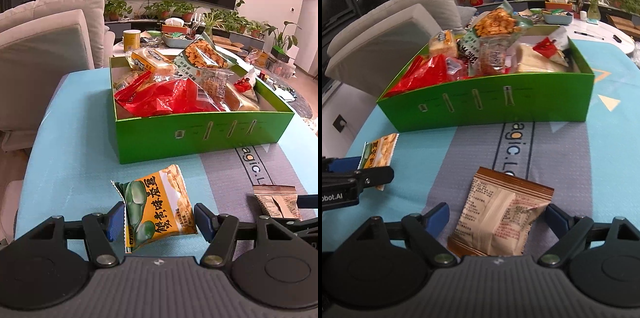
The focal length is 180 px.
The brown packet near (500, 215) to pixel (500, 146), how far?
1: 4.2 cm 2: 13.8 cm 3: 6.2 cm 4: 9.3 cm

4

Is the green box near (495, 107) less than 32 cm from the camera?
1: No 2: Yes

2

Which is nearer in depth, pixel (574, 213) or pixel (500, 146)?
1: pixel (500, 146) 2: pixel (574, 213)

2

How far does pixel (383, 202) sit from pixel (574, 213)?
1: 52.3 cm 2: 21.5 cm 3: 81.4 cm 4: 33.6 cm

2

